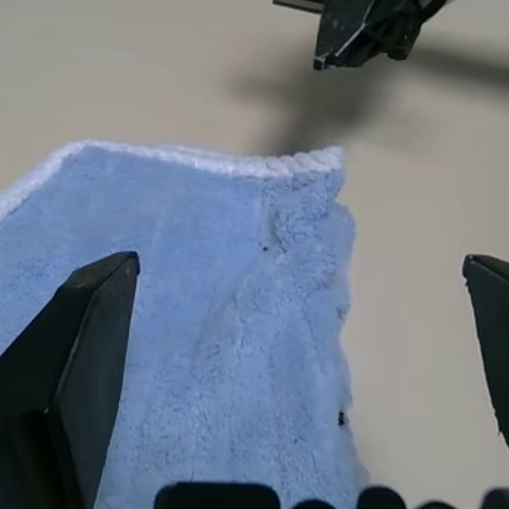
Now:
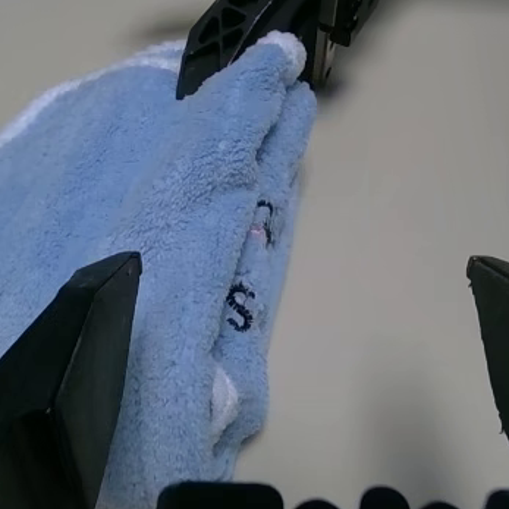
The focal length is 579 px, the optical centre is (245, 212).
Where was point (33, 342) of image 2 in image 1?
on the gripper
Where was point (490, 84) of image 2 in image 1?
hidden
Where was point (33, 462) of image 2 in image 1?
on the gripper
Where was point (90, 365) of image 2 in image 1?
on the gripper
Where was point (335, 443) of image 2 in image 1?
out of view
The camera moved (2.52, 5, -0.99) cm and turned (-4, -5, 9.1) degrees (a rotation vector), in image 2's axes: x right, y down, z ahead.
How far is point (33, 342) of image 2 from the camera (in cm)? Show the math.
In image 1: it moves with the camera, so can't triangulate
Estimated depth ≈ 8.6 cm
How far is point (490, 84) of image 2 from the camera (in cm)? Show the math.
In image 1: hidden, so can't triangulate
Estimated depth ≈ 24.8 cm
